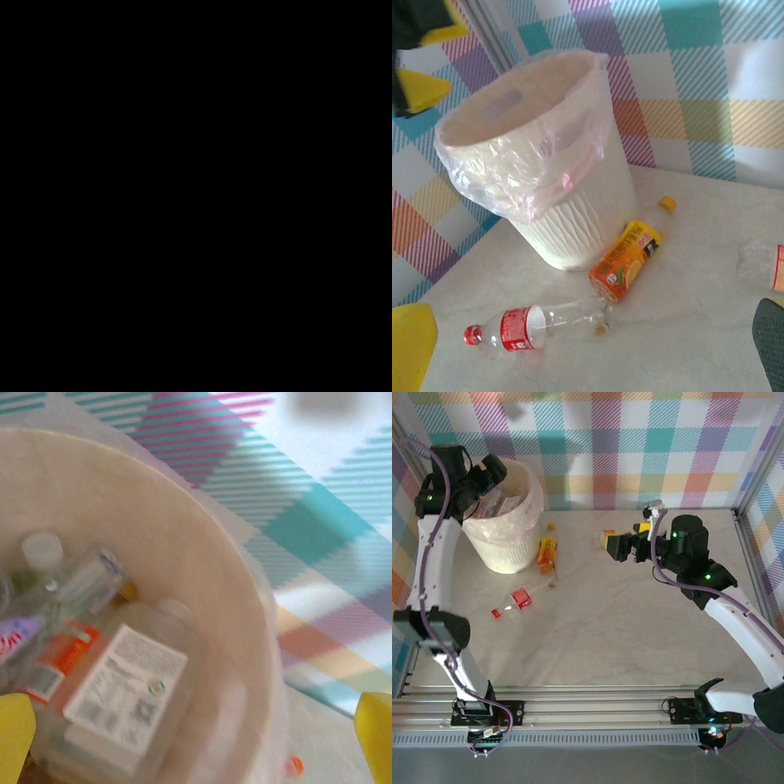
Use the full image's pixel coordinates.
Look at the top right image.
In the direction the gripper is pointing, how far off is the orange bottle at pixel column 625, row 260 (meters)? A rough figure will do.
0.33 m

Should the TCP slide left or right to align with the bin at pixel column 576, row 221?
left

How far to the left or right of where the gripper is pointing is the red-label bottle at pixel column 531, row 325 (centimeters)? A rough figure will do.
left by 9 cm

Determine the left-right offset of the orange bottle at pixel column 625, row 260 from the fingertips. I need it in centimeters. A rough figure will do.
right by 5 cm

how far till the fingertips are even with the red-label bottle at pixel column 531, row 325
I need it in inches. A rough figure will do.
10 in

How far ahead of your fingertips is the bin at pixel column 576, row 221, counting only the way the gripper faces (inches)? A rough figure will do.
14 in

